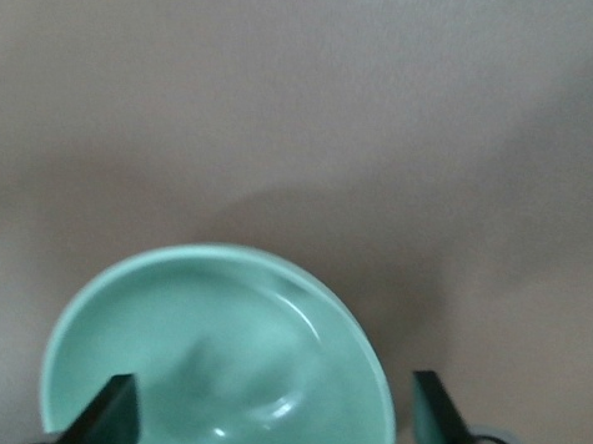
### From the camera, how far is the green bowl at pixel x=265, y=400? Use a full sentence.
The camera is separated from the green bowl by 21 centimeters.

### which direction should the robot hand go, and how much, to face the green bowl straight on
Use a full sentence.
You point straight at the green bowl after moving 1 centimeter left and 3 centimeters down.

